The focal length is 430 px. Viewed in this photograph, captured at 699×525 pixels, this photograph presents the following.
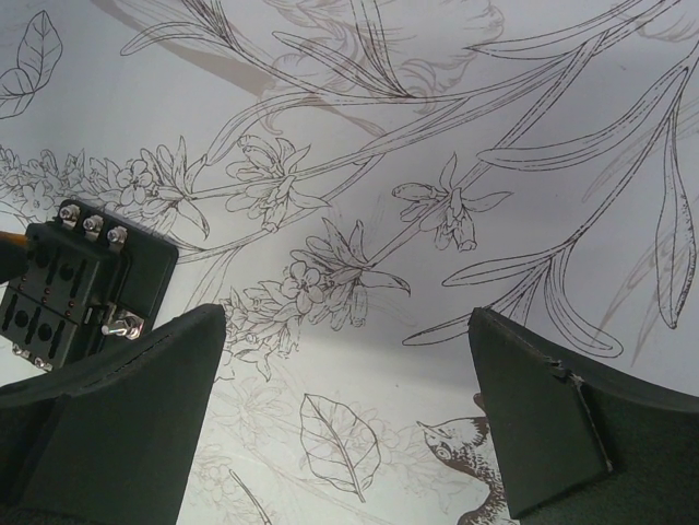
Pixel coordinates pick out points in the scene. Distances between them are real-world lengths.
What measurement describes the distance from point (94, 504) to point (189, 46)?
0.200m

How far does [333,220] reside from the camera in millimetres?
187

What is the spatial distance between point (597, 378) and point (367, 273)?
10.8 cm

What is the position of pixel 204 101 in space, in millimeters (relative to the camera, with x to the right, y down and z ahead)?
(-70, -78, 203)

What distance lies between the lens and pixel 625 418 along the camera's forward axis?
70 mm

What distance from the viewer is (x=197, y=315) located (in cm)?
12.6

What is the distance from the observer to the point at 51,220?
22.3cm

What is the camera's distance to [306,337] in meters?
0.189

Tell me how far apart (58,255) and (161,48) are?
0.364 feet

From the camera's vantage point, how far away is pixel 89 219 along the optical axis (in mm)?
206

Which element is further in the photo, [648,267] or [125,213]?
[125,213]

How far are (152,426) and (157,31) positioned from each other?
0.197 meters

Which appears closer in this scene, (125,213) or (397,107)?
(397,107)

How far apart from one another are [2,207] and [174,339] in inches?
7.87

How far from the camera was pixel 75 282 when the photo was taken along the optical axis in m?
0.196

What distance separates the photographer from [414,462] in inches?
7.00

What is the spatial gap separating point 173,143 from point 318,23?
0.290 feet

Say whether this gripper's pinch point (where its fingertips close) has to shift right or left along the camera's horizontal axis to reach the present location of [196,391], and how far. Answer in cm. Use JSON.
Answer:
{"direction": "left", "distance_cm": 3.9}

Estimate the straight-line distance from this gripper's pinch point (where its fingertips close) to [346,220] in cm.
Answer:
5.2

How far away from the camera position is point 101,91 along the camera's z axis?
0.217 m

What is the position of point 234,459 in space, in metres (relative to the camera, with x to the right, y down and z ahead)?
(-0.055, 0.090, 0.197)

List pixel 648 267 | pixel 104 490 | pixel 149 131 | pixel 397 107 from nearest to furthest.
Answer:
pixel 104 490, pixel 648 267, pixel 397 107, pixel 149 131

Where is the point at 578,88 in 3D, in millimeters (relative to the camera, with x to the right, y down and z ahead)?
(88, -69, 165)

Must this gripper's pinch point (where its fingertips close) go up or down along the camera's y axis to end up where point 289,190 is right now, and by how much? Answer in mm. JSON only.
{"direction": "up", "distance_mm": 51}

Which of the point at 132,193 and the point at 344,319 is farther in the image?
the point at 132,193

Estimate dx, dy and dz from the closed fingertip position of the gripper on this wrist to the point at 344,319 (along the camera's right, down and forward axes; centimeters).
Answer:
(0.2, 0.6, 3.7)

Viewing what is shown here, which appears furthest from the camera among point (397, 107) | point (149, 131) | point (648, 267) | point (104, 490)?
point (149, 131)
